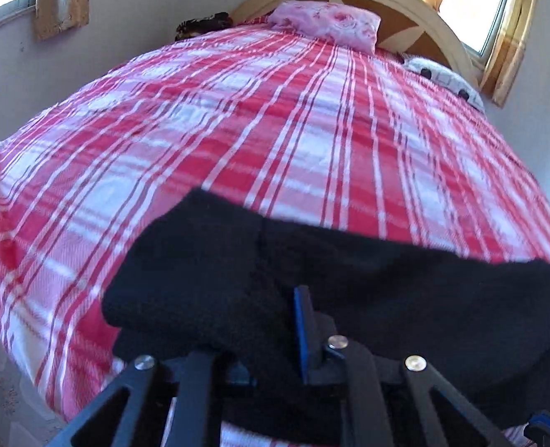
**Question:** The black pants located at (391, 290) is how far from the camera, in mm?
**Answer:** About 173 millimeters from the camera.

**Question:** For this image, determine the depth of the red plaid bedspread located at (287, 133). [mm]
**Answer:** I'd say 312 millimeters.

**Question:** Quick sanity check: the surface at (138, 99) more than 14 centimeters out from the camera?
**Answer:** Yes

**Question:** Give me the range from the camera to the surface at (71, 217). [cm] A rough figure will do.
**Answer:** 17 centimeters or so.

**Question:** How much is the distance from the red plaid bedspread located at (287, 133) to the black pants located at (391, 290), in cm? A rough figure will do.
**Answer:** 23 centimeters

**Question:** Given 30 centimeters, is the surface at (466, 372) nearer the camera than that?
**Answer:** Yes

